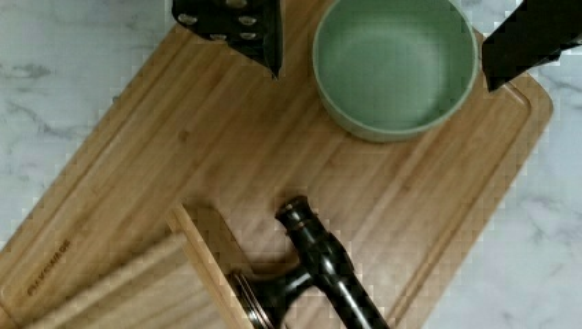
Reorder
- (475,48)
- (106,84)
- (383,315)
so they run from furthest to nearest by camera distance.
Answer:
1. (106,84)
2. (383,315)
3. (475,48)

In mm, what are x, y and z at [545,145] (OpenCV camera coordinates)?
(206, -12, 353)

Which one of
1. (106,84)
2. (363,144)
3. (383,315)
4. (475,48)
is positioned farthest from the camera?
(106,84)

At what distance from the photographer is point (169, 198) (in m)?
0.339

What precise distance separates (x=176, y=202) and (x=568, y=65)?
350mm

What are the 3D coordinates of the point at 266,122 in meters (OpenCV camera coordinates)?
(-0.025, -0.031, 0.347)

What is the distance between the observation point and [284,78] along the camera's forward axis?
353mm

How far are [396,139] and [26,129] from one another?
1.028 ft

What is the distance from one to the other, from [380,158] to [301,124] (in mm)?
70

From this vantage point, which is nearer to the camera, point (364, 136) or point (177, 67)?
point (364, 136)

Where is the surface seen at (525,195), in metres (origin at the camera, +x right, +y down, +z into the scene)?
(0.185, 0.029, 0.346)

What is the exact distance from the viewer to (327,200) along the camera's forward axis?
1.097ft

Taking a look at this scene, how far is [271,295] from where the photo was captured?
24.9 cm

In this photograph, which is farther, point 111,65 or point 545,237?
point 111,65

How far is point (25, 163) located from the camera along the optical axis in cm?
36.4

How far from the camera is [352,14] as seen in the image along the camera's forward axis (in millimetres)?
325

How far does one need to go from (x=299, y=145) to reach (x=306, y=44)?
0.286ft

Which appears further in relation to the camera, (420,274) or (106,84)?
(106,84)

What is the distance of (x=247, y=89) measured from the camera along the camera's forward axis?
0.352m

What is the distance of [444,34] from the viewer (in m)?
0.320

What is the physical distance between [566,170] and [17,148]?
464 mm

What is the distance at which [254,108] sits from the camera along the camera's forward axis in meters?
0.350

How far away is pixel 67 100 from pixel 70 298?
0.548 ft
